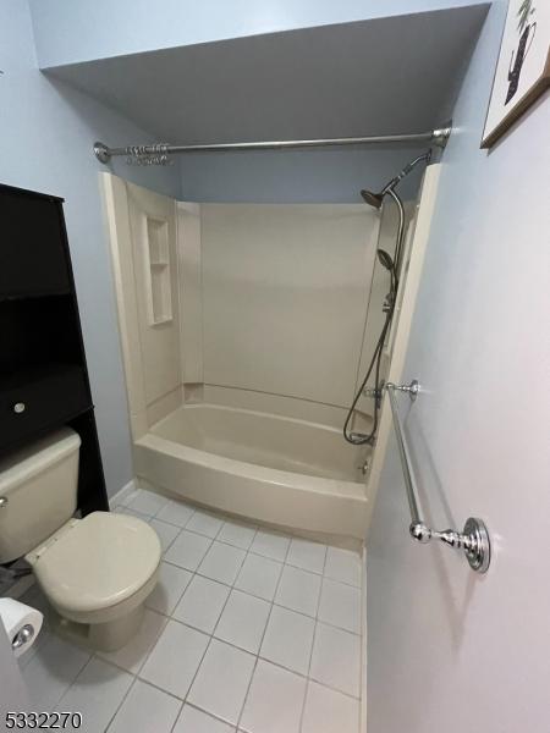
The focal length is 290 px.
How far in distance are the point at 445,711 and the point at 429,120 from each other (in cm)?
204

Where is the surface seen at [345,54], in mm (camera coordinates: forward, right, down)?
(980, 237, -1051)

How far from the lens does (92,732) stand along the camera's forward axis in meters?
0.97

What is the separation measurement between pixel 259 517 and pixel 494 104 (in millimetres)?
1825

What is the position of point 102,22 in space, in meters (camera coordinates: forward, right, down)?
(1.03, -0.61, -1.22)

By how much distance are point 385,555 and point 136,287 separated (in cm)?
183

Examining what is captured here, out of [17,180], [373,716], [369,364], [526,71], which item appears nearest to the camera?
[526,71]

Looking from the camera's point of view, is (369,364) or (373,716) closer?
(373,716)

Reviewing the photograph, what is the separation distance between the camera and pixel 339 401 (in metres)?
2.16

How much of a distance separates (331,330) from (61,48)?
180cm

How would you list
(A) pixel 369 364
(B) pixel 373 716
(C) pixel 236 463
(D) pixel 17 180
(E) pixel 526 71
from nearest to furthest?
1. (E) pixel 526 71
2. (B) pixel 373 716
3. (D) pixel 17 180
4. (C) pixel 236 463
5. (A) pixel 369 364

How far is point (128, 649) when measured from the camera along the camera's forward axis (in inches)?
46.7

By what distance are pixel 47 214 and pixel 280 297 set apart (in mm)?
1357

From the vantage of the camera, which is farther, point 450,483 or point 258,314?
point 258,314

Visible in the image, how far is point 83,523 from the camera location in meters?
1.25

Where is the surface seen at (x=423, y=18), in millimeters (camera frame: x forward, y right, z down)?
(828, 422, -988)

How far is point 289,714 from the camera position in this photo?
3.42ft

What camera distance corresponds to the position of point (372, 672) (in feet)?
3.40

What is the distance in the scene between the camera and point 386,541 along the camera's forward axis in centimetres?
113

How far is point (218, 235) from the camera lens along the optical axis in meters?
2.06

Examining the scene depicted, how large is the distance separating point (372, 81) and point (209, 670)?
2.38 meters

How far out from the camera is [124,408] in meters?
1.79

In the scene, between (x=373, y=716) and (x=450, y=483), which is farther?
(x=373, y=716)
